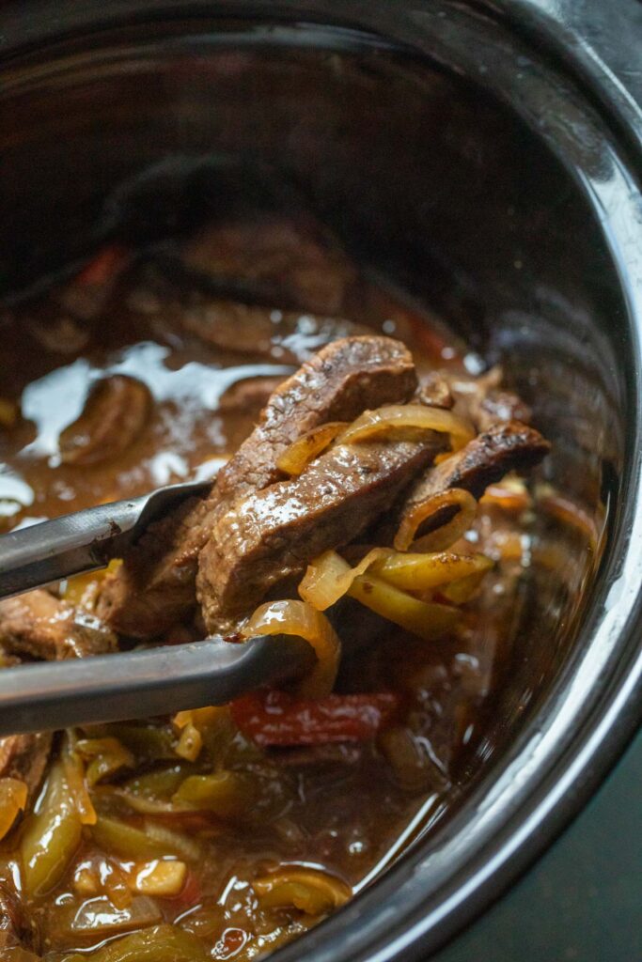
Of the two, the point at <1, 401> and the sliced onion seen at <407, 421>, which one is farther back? the point at <1, 401>
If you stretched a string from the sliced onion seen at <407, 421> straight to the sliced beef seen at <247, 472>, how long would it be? approximately 38 mm
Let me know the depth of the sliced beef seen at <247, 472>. approximately 324 mm
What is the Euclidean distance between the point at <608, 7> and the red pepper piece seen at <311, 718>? approximately 183 mm
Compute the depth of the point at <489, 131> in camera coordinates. approximately 368 mm
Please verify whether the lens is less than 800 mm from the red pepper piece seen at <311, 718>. yes
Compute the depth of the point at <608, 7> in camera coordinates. approximately 350 mm
